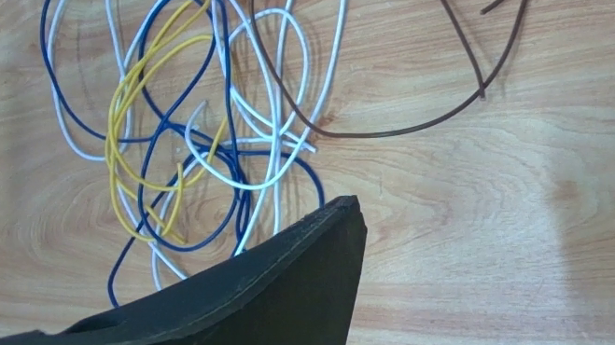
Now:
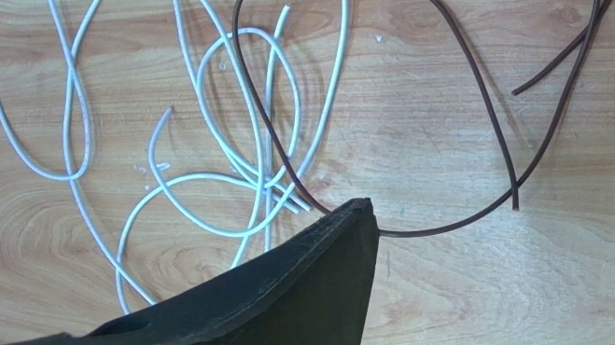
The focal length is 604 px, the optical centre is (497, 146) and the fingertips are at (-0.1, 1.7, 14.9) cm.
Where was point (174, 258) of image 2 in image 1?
[196, 211]
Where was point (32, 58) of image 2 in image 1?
[94, 54]
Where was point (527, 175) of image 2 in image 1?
[493, 78]
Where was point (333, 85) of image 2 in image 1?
[338, 34]
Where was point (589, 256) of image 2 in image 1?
[550, 147]
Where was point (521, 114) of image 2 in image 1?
[486, 32]
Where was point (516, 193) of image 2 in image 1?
[483, 93]
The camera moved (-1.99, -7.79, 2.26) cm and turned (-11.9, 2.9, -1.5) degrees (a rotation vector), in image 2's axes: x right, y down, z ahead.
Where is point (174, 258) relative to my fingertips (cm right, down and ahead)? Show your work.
Same point in image 1: (196, 211)
Lens distortion: small
Without the rotation = (196, 211) rotated by (11.9, -2.9, 1.5) degrees = (157, 77)
Disparity in y = 77 - 258 = -181 px
Pixels from centre = 77 - 146 = -69 px
Depth = (focal length · move down - pixels from centre · move ahead) / disparity = (604 · (-7.79) - (-69) · 2.26) / (-181) = (-4705.16 - (-155.94)) / (-181) = -4549.22 / (-181) = 25.1 cm
Right of the camera = (x - centre x) · depth / focal length = (174 - 497) · 25.1 / 604 = -13.4 cm
Down from the camera = (y - centre y) · depth / focal length = (258 - 146) · 25.1 / 604 = 4.7 cm
From the fingertips = (right, down, depth) - fingertips = (-13.4, 4.7, 25.1) - (-0.1, 1.7, 14.9) = (-13.3, 3.0, 10.2) cm
Between the fingers? no
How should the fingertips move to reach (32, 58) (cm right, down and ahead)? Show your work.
Same point in image 1: (94, 54)
Lens distortion: small
Without the rotation = (94, 54) rotated by (11.9, -2.9, 1.5) degrees = (27, -99)
Disparity in y = -99 - 58 = -157 px
Pixels from centre = -99 - 146 = -245 px
Depth = (focal length · move down - pixels from centre · move ahead) / disparity = (604 · (-7.79) - (-245) · 2.26) / (-157) = (-4705.16 - (-553.7)) / (-157) = -4151.46 / (-157) = 26.4 cm
Right of the camera ≈ -20.6 cm
Down from the camera ≈ -3.9 cm
From the fingertips = (right, down, depth) - fingertips = (-20.6, -3.9, 26.4) - (-0.1, 1.7, 14.9) = (-20.5, -5.6, 11.5) cm
Between the fingers? no
